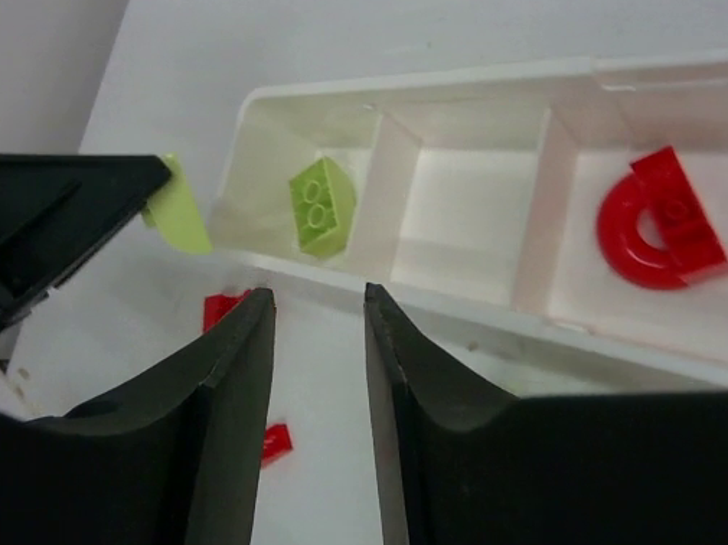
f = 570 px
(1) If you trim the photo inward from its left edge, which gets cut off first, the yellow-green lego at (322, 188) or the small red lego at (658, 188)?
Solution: the yellow-green lego
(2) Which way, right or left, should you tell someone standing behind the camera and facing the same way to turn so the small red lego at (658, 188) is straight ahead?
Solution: right
